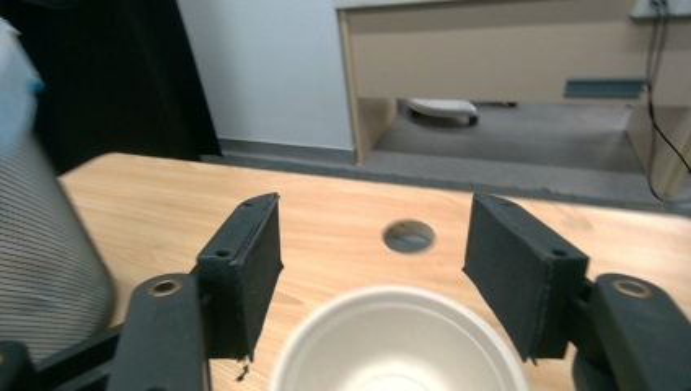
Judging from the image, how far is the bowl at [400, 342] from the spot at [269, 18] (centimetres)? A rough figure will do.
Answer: ~150 cm
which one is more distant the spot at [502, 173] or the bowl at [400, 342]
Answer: That would be the spot at [502, 173].
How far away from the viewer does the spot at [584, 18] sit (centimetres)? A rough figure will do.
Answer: That's 105 cm.
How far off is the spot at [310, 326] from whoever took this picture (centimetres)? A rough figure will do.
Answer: Somewhere near 21 cm.
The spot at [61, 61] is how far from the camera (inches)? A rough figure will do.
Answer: About 48 in from the camera.
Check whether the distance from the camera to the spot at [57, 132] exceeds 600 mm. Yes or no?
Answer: Yes.
